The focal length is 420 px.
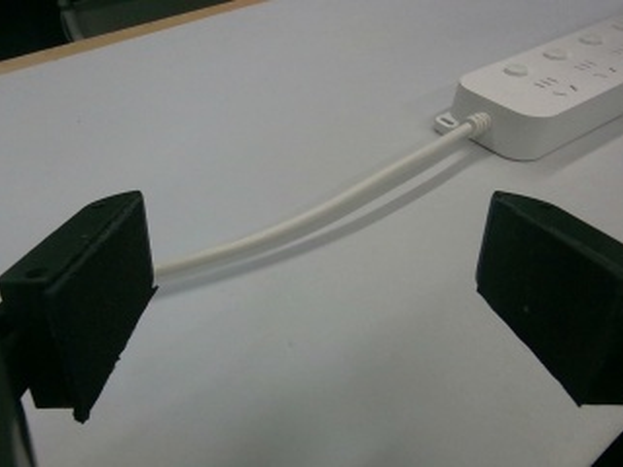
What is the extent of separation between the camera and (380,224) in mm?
233

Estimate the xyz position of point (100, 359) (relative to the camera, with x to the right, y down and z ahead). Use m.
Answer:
(-0.040, 0.024, 0.077)

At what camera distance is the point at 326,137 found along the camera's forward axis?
0.299 meters

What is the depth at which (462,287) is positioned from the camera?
0.201 meters

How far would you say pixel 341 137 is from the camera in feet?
0.978

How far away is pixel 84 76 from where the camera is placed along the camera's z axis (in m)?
0.385

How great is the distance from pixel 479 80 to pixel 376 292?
174mm

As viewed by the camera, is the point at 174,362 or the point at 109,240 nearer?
the point at 109,240

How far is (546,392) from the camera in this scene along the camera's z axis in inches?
6.46

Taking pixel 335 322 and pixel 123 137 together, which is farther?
pixel 123 137

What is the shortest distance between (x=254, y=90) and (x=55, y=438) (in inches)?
11.27

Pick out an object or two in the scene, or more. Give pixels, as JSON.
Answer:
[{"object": "cable", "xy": [312, 216]}]

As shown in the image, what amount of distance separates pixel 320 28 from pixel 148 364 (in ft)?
1.329

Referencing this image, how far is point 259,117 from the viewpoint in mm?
321

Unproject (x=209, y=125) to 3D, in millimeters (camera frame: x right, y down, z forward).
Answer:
(-78, -82, 316)

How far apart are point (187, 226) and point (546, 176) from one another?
0.700 ft

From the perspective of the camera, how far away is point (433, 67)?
0.377 metres

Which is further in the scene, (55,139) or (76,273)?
(55,139)
